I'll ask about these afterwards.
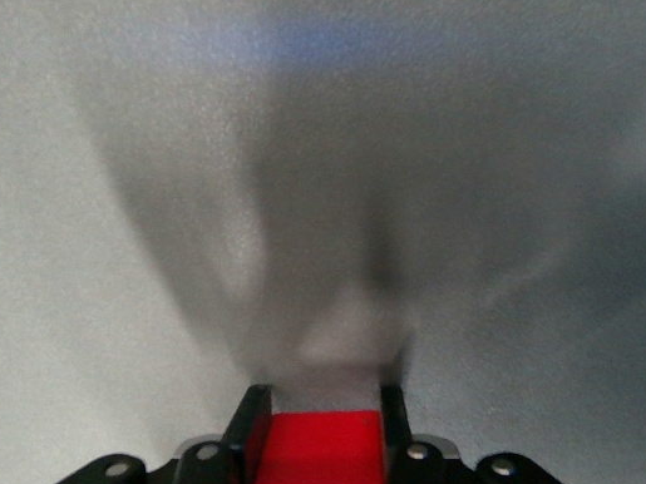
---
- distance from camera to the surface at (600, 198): 11.0 centimetres
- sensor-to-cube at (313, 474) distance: 12.7 centimetres
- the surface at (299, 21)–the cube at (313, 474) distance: 10.9 centimetres
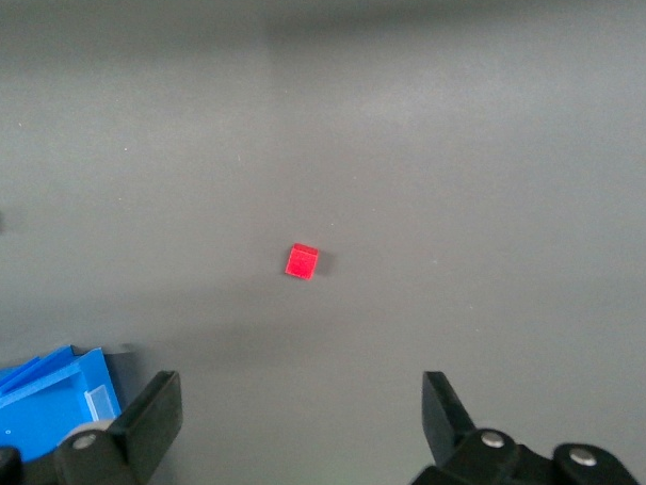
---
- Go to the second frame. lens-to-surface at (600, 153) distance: 55.0 centimetres
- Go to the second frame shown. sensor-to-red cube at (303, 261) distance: 55.9 centimetres
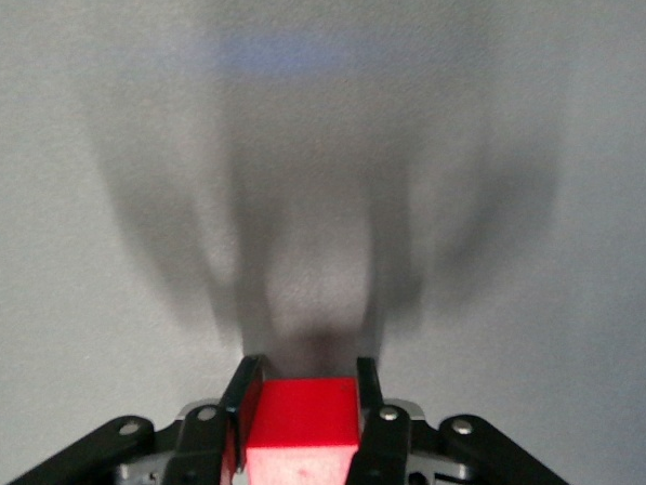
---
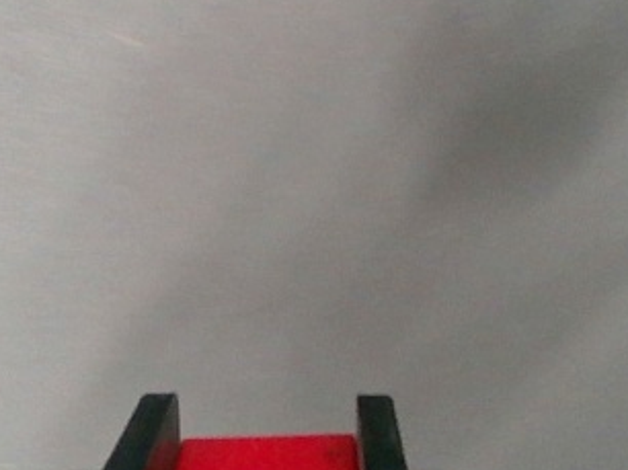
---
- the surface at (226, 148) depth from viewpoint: 24.0 centimetres
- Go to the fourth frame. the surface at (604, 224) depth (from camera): 25.1 centimetres
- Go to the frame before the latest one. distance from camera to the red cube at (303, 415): 13.4 centimetres
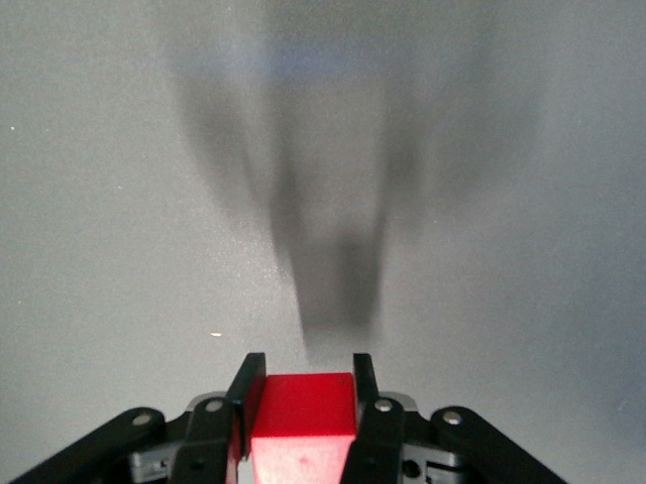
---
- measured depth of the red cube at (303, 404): 13.6 centimetres
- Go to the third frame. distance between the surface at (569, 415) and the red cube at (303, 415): 12.1 centimetres
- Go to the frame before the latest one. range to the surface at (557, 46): 22.3 centimetres
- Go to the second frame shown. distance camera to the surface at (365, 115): 54.7 centimetres
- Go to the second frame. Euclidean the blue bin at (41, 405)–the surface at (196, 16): 63.0 centimetres
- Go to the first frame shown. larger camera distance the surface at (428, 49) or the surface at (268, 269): the surface at (268, 269)
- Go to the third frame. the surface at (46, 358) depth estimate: 15.2 centimetres
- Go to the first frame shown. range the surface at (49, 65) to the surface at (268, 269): 6.6 centimetres
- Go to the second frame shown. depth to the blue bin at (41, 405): 64.5 centimetres
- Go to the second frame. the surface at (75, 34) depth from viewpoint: 53.4 centimetres
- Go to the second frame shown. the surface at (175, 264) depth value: 59.6 centimetres
